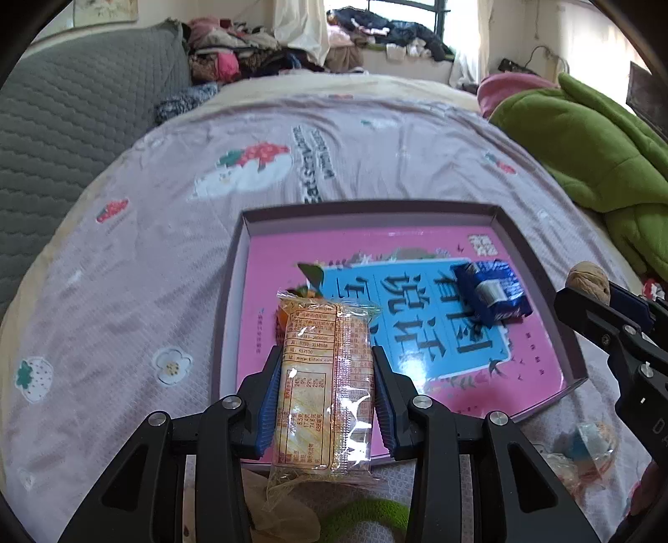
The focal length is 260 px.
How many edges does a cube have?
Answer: twelve
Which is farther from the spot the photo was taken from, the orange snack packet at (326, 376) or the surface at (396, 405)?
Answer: The orange snack packet at (326, 376).
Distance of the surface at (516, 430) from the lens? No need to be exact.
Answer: 6 cm.
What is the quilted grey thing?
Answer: It looks like a padded headboard or a cover over one.
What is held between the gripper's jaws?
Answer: a packaged snack
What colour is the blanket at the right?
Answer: green
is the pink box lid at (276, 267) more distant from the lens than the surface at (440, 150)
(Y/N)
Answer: N.
